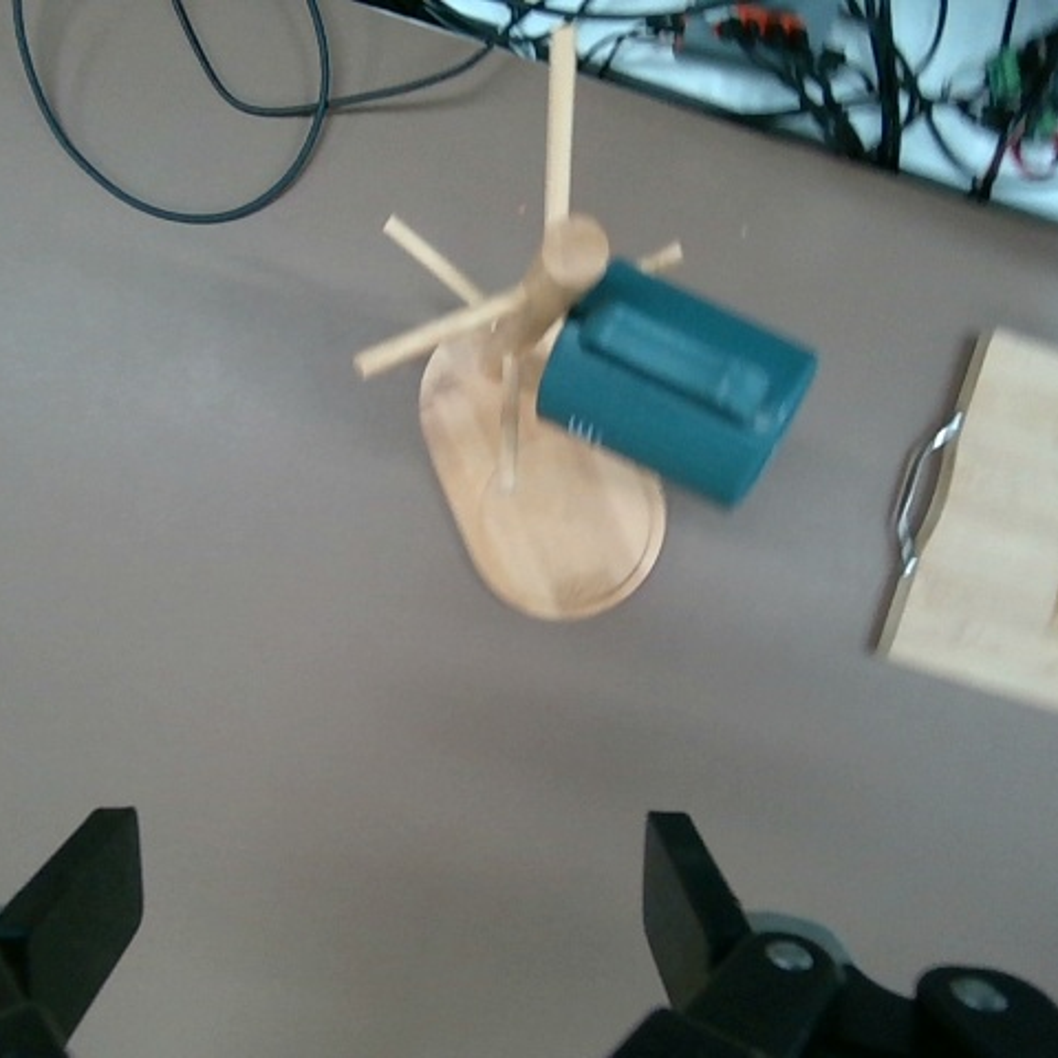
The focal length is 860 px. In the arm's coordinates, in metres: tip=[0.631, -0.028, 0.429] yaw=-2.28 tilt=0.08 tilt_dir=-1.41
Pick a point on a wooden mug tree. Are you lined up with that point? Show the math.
Wooden mug tree: at (558, 519)
Spot straight below the gripper: (399, 612)
Gap right in the picture ≈ 0.110 m
Gap up in the picture ≈ 0.063 m
Picture right, in the arm's axes = (cos(yaw), sin(yaw)) = (cos(-2.28), sin(-2.28)) = (-0.651, -0.759)
Picture up, in the arm's axes = (-sin(yaw), cos(yaw)) = (0.759, -0.651)
Move = gap right * picture right + gap up * picture up = 0.110 * (-0.651, -0.759) + 0.063 * (0.759, -0.651) = (-0.024, -0.125) m
Goal = tip + move = (0.631, -0.028) + (-0.024, -0.125) = (0.607, -0.153) m
Distance to move = sqrt((-0.024)^2 + (-0.125)^2) = 0.127 m
Lined up (within 0.02 m)? 0.127 >= 0.02, so no
